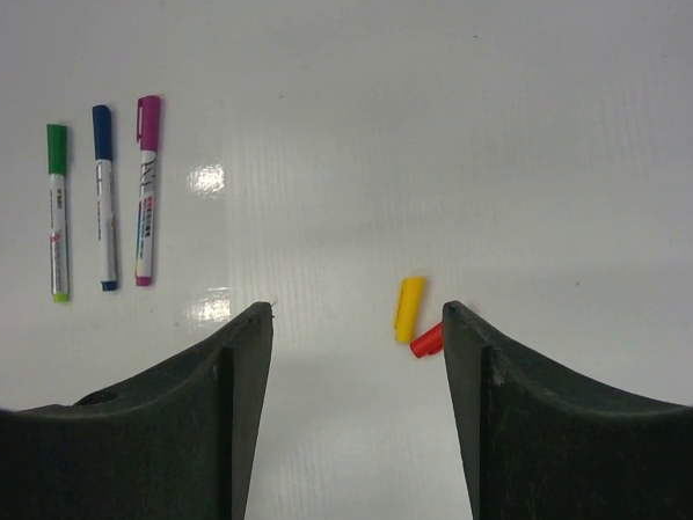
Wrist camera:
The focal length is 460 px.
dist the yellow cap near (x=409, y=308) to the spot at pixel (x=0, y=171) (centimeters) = 35.9
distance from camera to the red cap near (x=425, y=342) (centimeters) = 27.5
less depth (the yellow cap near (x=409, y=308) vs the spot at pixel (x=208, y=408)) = spot at pixel (x=208, y=408)
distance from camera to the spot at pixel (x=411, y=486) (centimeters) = 28.1
